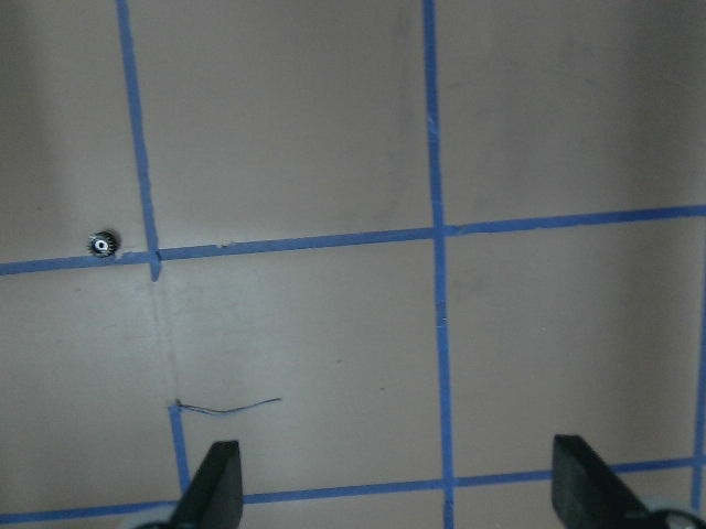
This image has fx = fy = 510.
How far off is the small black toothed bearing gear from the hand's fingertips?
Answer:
36 cm.
